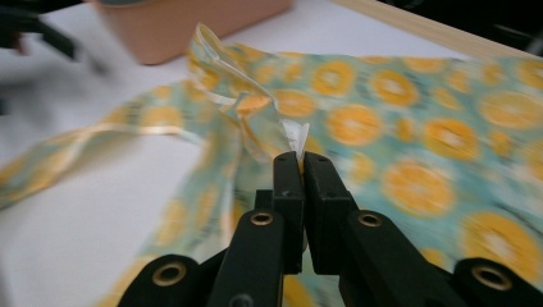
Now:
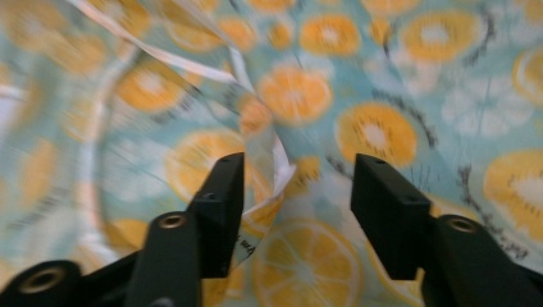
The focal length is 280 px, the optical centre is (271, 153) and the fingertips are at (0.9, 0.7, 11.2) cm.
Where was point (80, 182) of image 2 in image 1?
[224, 212]
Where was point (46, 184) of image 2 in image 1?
[207, 216]
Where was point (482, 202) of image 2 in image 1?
out of view
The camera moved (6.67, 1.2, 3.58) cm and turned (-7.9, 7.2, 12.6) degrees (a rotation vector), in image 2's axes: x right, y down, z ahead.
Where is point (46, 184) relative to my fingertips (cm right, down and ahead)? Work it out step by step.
Match in image 1: (207, 216)
Lens distortion: small
With the camera's turn undone = (207, 216) rotated by (7.9, -7.2, -12.6) degrees = (182, 194)
Parallax in x = 182 - 46 = 136 px
Pixels from centre = 182 - 271 = -89 px
Depth = (focal length * move right - pixels from centre * move ahead) / parallax = (280 * 6.67 - (-89) * 3.58) / 136 = (1867.6 - (-318.62)) / 136 = 2186.22 / 136 = 16.1 cm
Right of the camera: about -13.1 cm
Down from the camera: about 1.8 cm
From the fingertips = (right, down, depth) - fingertips = (-13.1, 1.8, 16.1) - (0.9, 0.7, 11.2) = (-14.0, 1.1, 4.9) cm
Between the fingers? no
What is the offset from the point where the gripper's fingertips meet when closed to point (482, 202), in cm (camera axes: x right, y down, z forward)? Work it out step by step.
Match in image 1: out of view, so can't triangulate
Depth: about 14.3 cm
Right of the camera: about 10.9 cm
Down from the camera: about 2.6 cm
From the fingertips = (right, down, depth) - fingertips = (10.9, 2.6, 14.3) - (0.9, 0.7, 11.2) = (10.0, 1.9, 3.1) cm
Between the fingers? no
